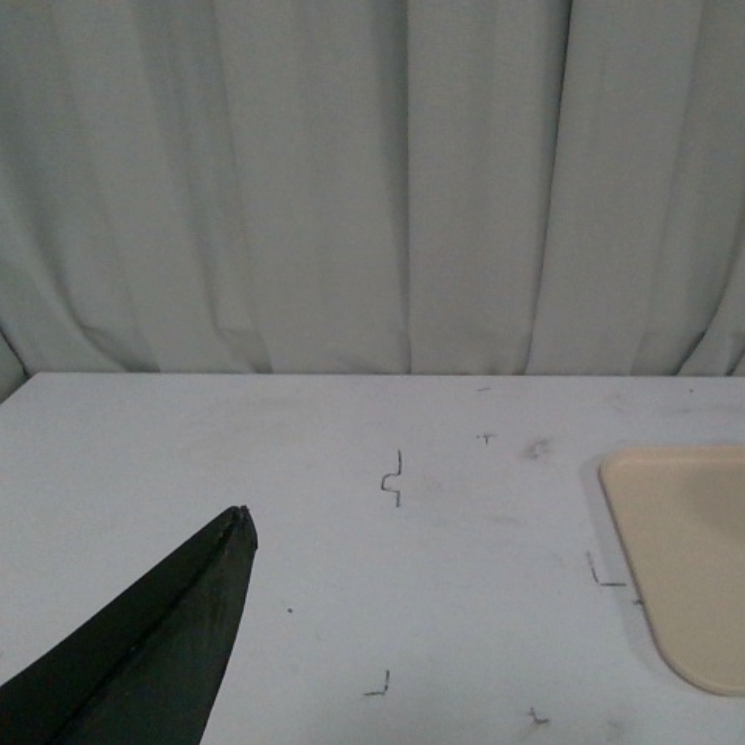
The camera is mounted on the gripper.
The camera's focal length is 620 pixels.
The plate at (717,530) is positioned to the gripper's right.
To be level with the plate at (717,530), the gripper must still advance 0.261 m.
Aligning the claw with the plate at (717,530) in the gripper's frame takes 0.198 m to the right and 0.252 m down.
